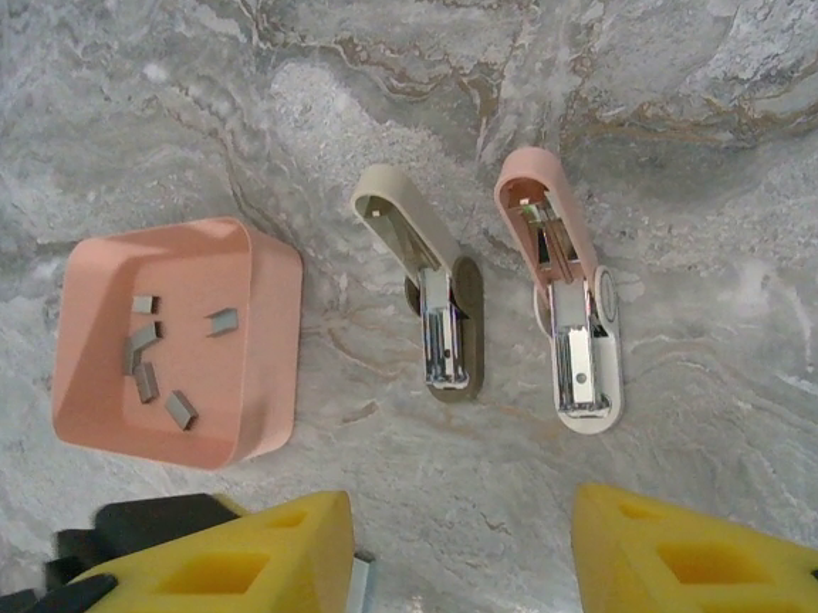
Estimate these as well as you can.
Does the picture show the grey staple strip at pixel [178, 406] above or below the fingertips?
above

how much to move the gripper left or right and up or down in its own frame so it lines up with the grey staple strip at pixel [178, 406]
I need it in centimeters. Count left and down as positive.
(17.8, 13.7)

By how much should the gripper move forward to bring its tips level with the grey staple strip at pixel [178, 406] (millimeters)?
222

